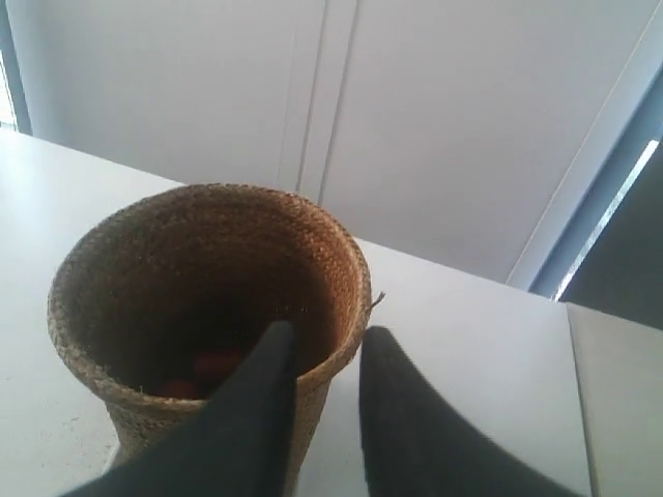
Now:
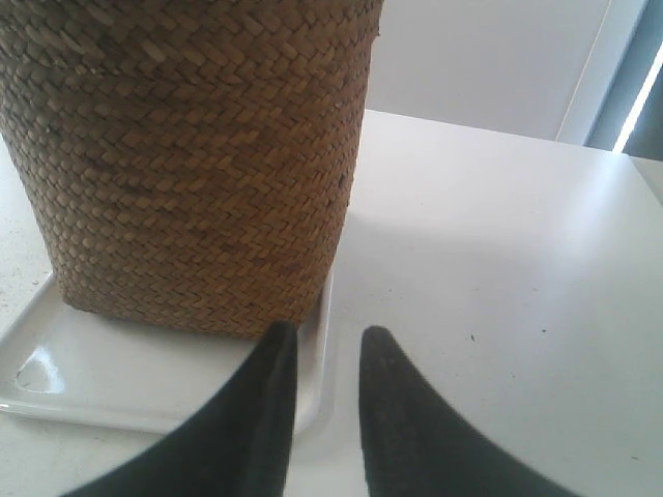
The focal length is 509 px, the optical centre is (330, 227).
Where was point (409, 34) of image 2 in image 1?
[410, 142]
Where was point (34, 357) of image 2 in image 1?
out of view
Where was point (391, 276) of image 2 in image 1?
[351, 443]
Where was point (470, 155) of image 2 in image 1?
[435, 303]
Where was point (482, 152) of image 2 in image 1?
[445, 299]
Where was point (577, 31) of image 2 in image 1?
[554, 160]
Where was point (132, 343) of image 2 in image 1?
out of view
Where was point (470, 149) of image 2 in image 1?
[437, 295]
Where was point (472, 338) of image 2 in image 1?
out of view
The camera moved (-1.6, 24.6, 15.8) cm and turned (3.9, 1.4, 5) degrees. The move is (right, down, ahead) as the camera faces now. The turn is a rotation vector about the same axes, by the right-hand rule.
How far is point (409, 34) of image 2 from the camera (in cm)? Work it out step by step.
Match in image 1: (410, 142)
Lens distortion: small
With the camera's turn undone = (410, 142) rotated by (-3.9, -1.4, -5) degrees = (391, 171)
Parallax in y = 171 - 34 = 137 px
Pixels from centre = 171 - 227 = -56 px
Depth = (focal length * move down - pixels from centre * move ahead) / parallax = (509 * 24.6 - (-56) * 15.8) / 137 = (12521.4 - (-884.8)) / 137 = 13406.2 / 137 = 97.9 cm
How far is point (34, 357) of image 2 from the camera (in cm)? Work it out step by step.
Match in image 1: out of view, so can't triangulate
Estimated depth ~ 31.3 cm
